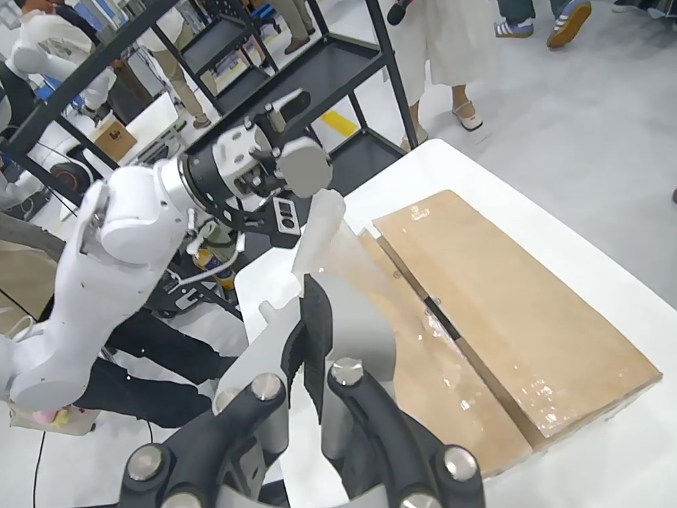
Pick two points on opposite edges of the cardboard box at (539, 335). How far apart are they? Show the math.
Real size ~ 29.1 cm
Endpoints: (435, 195), (599, 414)
Size in pixels = sqrt((599 - 435)**2 + (414 - 195)**2) = 274 px
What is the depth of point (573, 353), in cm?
27.5
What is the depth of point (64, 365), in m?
0.424
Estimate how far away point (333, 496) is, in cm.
46.2
